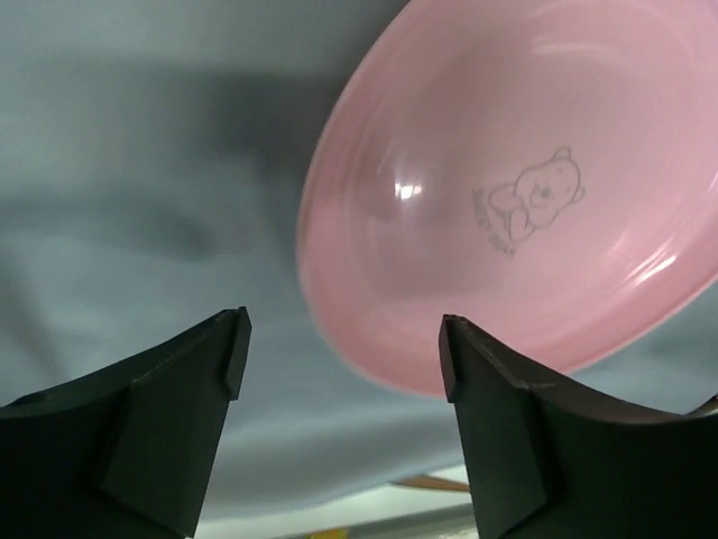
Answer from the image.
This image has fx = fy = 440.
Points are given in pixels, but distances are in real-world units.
> What is the distance between the point at (594,157) and the point at (18,361), measured point to point? Answer in a sentence.
Going straight from the point at (594,157) to the point at (18,361) covers 23.5 cm.
> Guess how far the point at (210,413) is from the lens. Answer in a sentence.
The image puts the point at (210,413) at a depth of 12.3 cm.
> 23 cm — is the point at (86,137) closer than that to the camera? Return a boolean.
true
> How far is the point at (594,157) from me, looking through this camera? Tell me briefly.
The point at (594,157) is at a depth of 17.1 cm.
> Measure how far the point at (560,227) and the point at (86,137) are from each other. Answer in a sentence.
distance from the point at (560,227) to the point at (86,137) is roughly 17.9 cm
